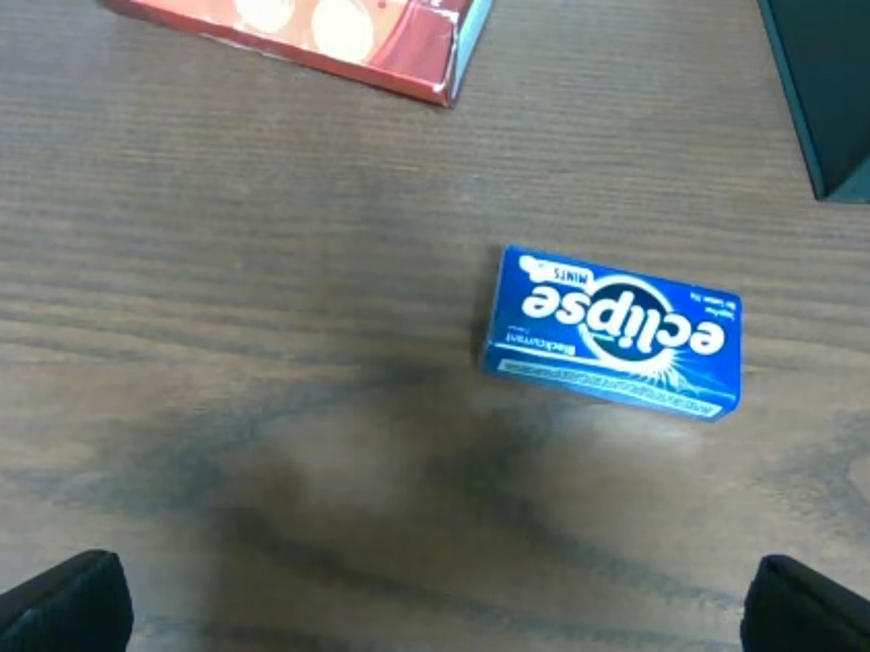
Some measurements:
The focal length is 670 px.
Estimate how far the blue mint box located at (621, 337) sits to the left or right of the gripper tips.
Roughly 57 mm right for the blue mint box located at (621, 337).
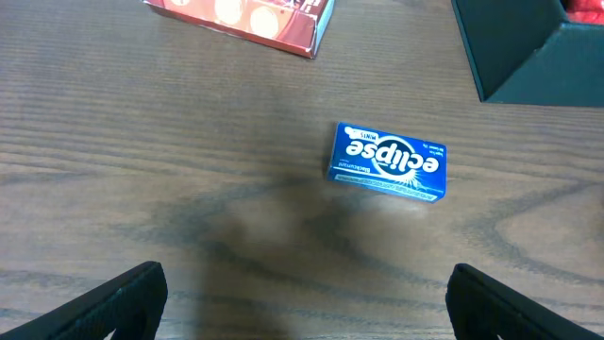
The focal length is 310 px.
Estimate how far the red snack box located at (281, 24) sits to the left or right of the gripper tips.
Roughly 17 mm left for the red snack box located at (281, 24).
